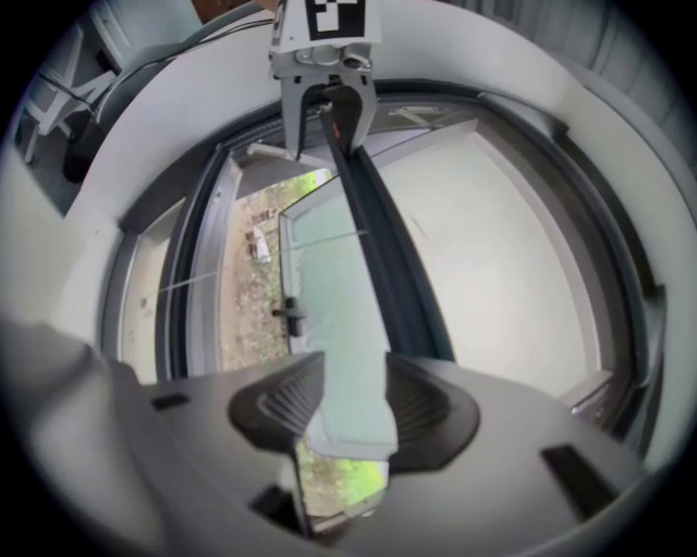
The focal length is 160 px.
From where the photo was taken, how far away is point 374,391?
34.2 cm

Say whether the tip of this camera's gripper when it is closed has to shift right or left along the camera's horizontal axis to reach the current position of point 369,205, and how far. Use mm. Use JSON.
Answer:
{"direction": "right", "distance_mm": 24}

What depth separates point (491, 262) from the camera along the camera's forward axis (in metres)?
0.299

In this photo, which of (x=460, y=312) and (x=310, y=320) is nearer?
(x=460, y=312)

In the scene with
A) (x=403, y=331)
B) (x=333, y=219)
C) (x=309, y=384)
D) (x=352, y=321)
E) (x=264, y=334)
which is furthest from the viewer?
(x=264, y=334)

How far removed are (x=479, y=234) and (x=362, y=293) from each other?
321 mm

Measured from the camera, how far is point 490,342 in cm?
26.7

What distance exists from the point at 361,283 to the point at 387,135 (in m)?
0.468

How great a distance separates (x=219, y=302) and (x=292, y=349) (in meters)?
0.229

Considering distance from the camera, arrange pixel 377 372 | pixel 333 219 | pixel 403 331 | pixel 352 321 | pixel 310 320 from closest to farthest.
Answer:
pixel 403 331 → pixel 377 372 → pixel 352 321 → pixel 310 320 → pixel 333 219

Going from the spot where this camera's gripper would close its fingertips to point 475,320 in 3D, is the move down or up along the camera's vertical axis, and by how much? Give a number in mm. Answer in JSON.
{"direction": "down", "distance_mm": 43}

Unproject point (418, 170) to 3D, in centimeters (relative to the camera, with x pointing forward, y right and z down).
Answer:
(42.9, 20.0, -31.8)

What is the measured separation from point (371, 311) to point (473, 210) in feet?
1.179

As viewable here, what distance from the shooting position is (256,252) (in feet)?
5.533

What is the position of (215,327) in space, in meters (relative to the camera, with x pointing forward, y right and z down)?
(0.249, -0.261, 0.101)

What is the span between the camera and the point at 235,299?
132.1cm

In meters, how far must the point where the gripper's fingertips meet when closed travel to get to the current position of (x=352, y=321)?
0.310

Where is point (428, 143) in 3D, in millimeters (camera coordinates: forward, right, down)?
(413, 242, -422)

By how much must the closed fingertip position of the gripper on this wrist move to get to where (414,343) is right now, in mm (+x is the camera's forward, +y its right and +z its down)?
(10, 55, 0)

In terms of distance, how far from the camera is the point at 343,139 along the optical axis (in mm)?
187

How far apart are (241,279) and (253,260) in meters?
0.275

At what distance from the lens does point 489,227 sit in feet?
1.025

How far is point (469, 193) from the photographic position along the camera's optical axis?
0.349m

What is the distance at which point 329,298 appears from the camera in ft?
1.485

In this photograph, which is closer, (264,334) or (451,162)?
(451,162)

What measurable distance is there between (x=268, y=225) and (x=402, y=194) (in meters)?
1.981

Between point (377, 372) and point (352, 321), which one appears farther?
point (352, 321)
